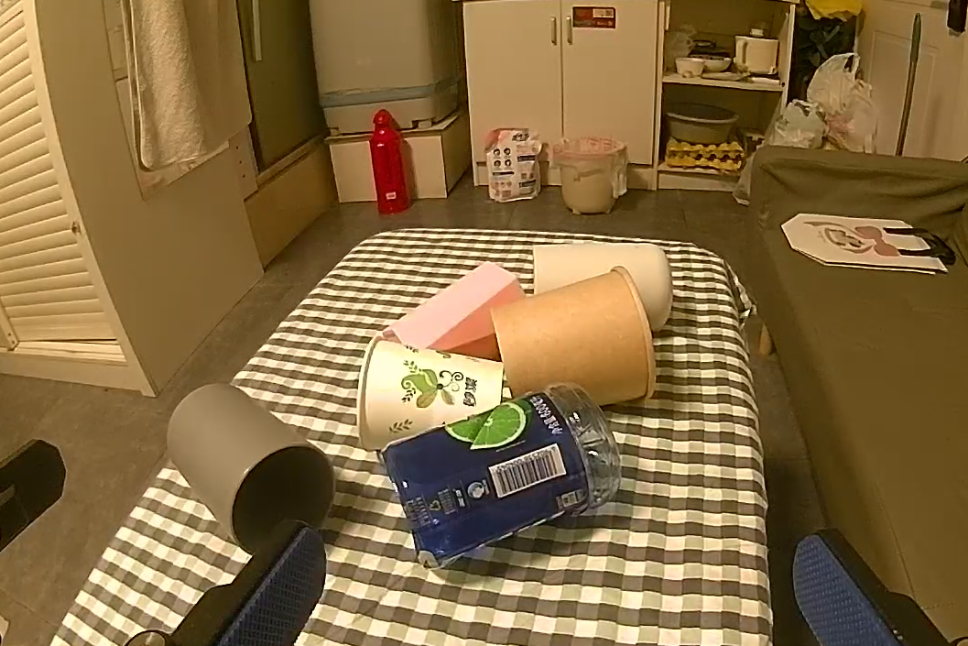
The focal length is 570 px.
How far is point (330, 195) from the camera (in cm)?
203.3
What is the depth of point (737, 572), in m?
0.268
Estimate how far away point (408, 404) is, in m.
0.307
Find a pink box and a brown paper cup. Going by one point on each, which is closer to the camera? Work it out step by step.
Pink box: pixel (452, 322), depth ≈ 37.7 cm
Brown paper cup: pixel (585, 333), depth ≈ 32.8 cm
Comparison: 32.8 < 37.7
Answer: brown paper cup
